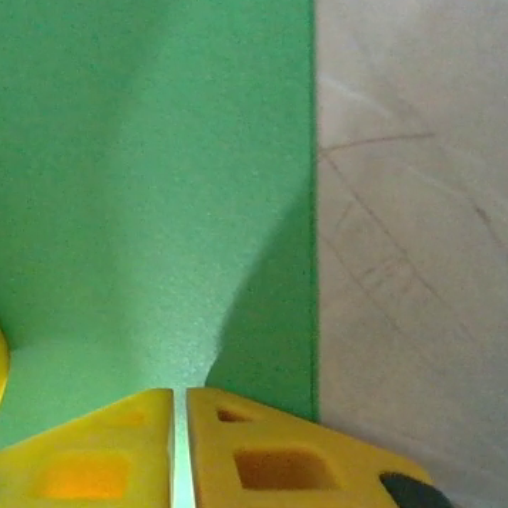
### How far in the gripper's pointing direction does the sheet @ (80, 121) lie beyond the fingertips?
10 mm

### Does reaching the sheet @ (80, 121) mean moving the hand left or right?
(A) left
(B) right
(A) left

